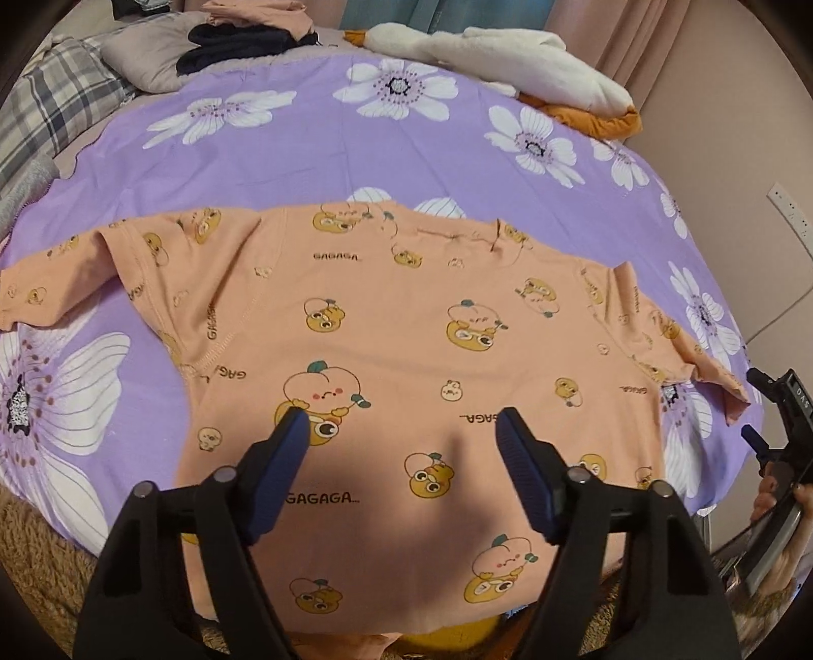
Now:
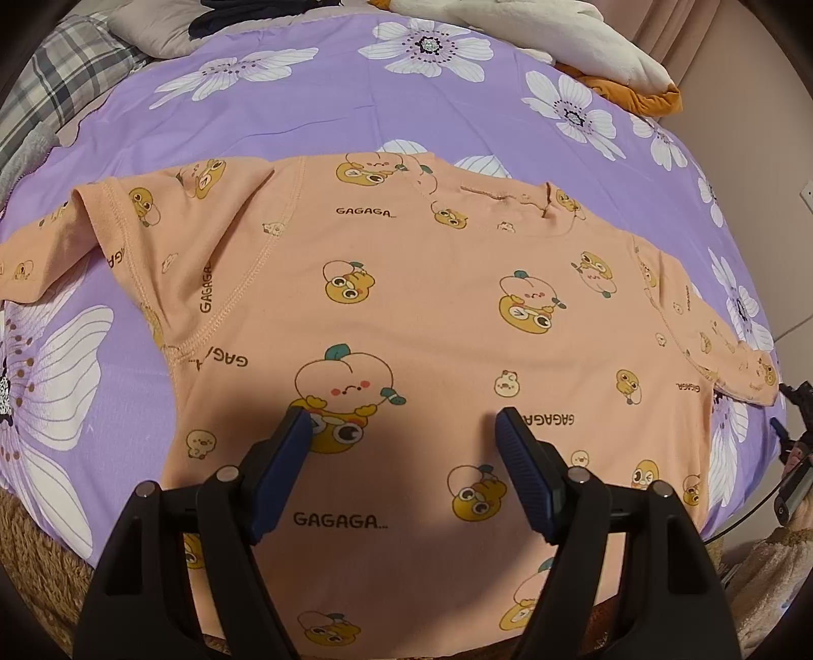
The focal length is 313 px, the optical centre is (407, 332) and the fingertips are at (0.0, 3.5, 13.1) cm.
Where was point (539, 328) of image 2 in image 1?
[482, 346]
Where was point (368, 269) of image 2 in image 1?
[340, 305]
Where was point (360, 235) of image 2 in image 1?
[333, 277]
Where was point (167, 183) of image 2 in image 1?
[172, 229]
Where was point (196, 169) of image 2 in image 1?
[195, 216]
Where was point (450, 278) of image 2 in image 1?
[406, 309]
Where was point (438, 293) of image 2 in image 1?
[396, 322]
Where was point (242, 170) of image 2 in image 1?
[236, 222]
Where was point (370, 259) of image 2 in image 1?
[341, 297]
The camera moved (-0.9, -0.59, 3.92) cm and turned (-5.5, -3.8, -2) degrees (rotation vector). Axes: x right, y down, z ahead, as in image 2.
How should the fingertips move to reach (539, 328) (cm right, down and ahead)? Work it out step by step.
Same point in image 1: (482, 346)
Lens distortion: too large to triangulate
Depth by eye: about 15.6 cm
Right of the camera: about 7.1 cm
Down from the camera: about -0.2 cm
Offset = (right, down, depth) - fingertips = (7.1, -0.2, 15.6) - (0.0, 3.5, 13.1) = (7.1, -3.7, 2.5) cm
Between the fingers? no
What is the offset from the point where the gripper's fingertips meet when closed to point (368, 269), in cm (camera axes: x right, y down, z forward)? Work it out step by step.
Same point in image 1: (340, 305)
Lens distortion: small
Without the rotation = (340, 305) rotated by (5.5, 3.8, 2) degrees = (362, 273)
Shift in x = 362 - 368 = -6 px, too small to triangulate
Depth by eye: about 15.1 cm
Right of the camera = (x - centre x) * depth / focal length = (368 - 407) * 15.1 / 313 = -1.9 cm
Down from the camera = (y - centre y) * depth / focal length = (269 - 332) * 15.1 / 313 = -3.0 cm
Offset = (right, down, depth) - fingertips = (-1.9, -3.0, 15.1) - (0.0, 3.5, 13.1) = (-1.9, -6.5, 2.0) cm
Between the fingers? no
